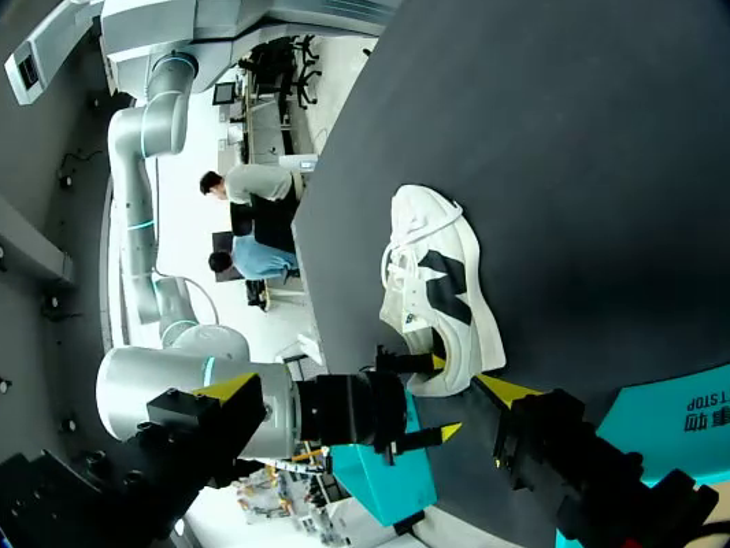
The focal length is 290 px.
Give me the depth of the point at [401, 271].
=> 35.4cm
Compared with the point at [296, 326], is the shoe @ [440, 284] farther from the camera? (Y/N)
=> N
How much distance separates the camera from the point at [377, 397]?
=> 22.3cm
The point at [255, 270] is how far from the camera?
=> 227.3cm
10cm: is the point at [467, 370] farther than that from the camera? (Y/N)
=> Y
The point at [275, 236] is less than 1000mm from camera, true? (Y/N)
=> N
